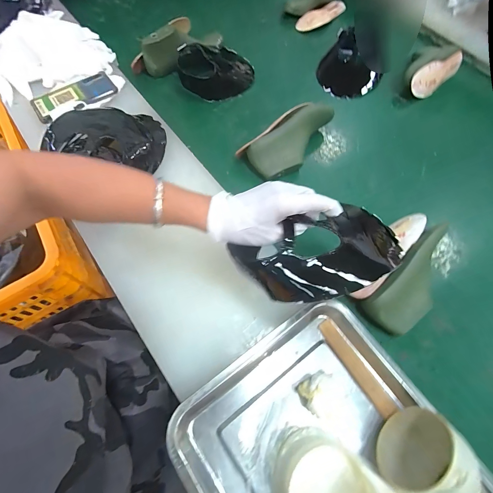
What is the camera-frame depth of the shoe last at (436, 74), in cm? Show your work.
Opposite edges: (409, 93), (460, 49)
Real size parallel to the image plane: about 17.2 cm
Size in the image = sqrt((460 - 409)^2 + (93 - 49)^2) = 67 px
Focal length: about 270 px
Depth = focal length * real size / size in the image = 270 * 17.2 / 67 = 69.3 cm
